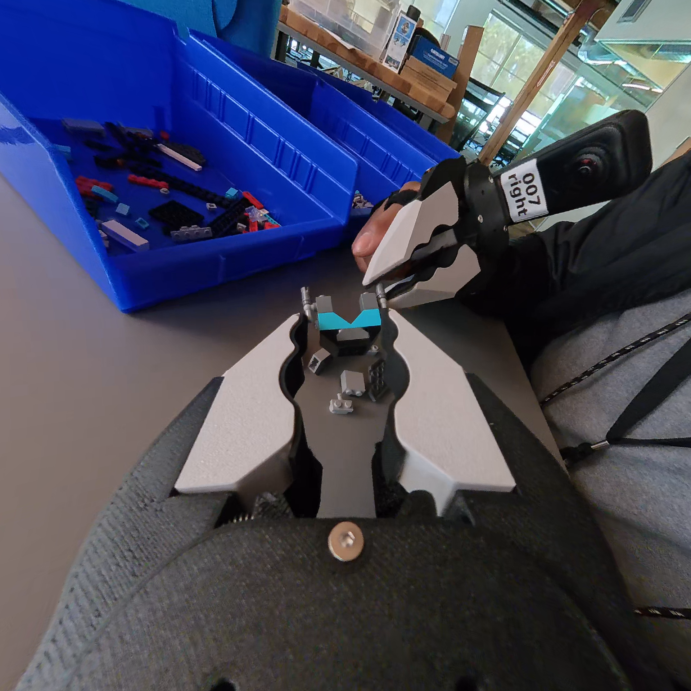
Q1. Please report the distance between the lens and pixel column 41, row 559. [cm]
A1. around 11.4 centimeters

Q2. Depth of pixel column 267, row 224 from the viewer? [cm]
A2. around 30.7 centimeters

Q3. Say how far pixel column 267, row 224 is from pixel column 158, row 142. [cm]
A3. around 16.1 centimeters

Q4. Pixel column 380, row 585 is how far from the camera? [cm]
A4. around 4.5 centimeters

